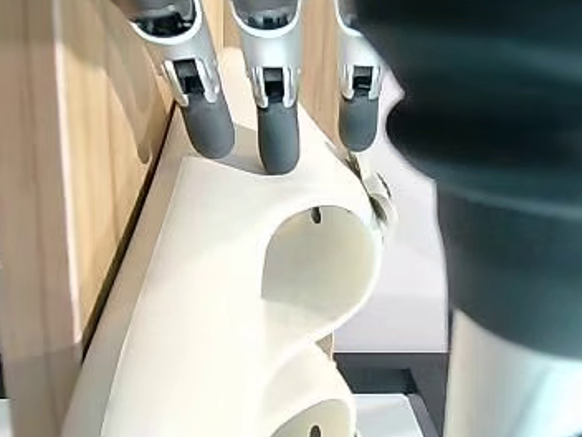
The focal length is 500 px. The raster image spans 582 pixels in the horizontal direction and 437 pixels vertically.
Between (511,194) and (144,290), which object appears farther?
(144,290)

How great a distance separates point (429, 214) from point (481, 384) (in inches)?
12.63

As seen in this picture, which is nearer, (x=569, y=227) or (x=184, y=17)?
(x=569, y=227)

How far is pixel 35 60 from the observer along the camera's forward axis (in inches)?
3.36

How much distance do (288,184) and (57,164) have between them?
0.249 feet

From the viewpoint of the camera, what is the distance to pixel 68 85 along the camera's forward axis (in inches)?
3.50

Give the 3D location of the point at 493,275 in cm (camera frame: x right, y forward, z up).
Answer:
(2.5, 6.0, -0.7)

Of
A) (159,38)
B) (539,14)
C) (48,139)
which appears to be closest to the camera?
(539,14)

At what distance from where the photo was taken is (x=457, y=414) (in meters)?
0.071

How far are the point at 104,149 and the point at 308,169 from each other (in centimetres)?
7.7

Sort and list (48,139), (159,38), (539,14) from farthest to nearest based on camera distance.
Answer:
(159,38) → (48,139) → (539,14)

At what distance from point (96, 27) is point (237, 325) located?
6.9 centimetres

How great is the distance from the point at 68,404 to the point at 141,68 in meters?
0.083

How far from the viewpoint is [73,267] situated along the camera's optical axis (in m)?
0.097

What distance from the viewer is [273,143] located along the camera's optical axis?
0.152 meters

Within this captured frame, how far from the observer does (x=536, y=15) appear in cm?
4.2

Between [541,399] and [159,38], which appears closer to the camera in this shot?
[541,399]

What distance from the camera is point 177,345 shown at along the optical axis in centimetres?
10.5

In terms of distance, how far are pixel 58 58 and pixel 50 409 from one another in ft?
0.225

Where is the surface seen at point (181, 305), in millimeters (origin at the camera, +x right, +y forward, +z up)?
(-25, 114, -20)

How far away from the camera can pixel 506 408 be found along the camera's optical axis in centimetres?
6.1

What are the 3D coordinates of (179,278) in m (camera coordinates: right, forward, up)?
(-0.026, 0.120, -0.014)

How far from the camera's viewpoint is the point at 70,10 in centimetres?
8.8
